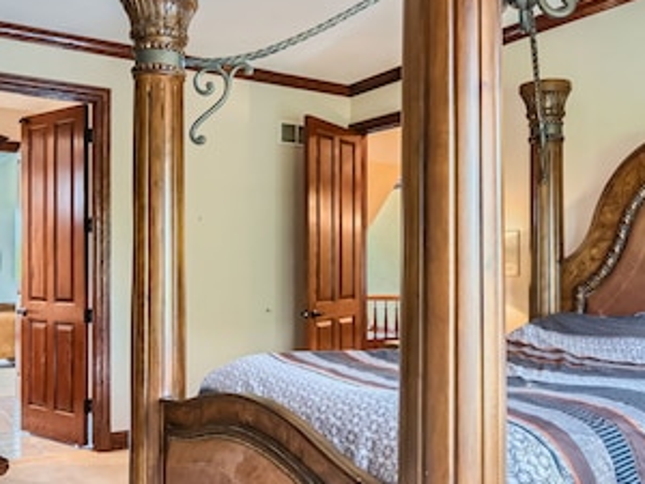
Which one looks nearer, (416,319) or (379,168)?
(416,319)

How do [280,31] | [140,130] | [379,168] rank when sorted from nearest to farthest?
[140,130]
[280,31]
[379,168]

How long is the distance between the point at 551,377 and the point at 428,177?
4.60 feet

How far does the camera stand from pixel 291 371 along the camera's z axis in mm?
2244

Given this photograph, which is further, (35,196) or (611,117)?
(35,196)

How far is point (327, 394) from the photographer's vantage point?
189cm

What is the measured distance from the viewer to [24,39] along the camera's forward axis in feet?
14.5

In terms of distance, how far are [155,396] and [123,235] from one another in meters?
2.50

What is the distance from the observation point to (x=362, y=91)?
5.55 m

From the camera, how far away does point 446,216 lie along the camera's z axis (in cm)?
114

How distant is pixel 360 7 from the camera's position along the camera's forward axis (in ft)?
6.60

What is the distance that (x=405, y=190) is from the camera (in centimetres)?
119

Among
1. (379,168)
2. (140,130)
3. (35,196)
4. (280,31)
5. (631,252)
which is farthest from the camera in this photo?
(379,168)

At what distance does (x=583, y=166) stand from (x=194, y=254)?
2579mm

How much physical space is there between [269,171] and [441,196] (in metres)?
4.23

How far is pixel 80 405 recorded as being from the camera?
4.66 m

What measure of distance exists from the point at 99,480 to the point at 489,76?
3536 millimetres

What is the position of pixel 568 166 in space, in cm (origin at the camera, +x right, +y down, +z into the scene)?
(132, -40, 387)

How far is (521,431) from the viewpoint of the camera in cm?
147

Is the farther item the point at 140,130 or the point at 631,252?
the point at 631,252

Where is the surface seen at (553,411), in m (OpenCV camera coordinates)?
(0.56, 0.41, 1.71)

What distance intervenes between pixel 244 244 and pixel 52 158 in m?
1.41

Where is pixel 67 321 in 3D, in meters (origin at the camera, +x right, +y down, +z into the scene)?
(-1.67, 0.53, 4.80)
